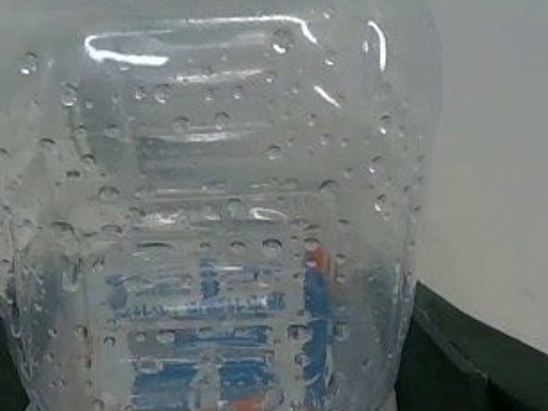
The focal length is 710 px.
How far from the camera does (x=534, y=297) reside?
1.952 ft

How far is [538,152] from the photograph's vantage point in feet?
1.72

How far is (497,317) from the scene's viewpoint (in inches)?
24.95

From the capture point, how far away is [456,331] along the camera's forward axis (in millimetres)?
102

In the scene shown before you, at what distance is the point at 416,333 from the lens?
0.11 m

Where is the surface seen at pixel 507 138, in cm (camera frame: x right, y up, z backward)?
(17.4, 5.1, -53.6)

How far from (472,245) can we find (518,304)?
0.204 ft

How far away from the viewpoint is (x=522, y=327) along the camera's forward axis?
62.0cm

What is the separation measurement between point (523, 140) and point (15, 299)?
0.47m

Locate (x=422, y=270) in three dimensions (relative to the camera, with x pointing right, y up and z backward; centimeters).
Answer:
(13.7, -6.0, -67.0)

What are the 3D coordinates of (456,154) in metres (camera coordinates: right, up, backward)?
(0.146, 0.042, -0.576)

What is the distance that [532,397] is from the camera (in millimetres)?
78

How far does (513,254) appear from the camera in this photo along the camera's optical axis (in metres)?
0.59

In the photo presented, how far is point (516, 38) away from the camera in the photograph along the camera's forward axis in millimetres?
490
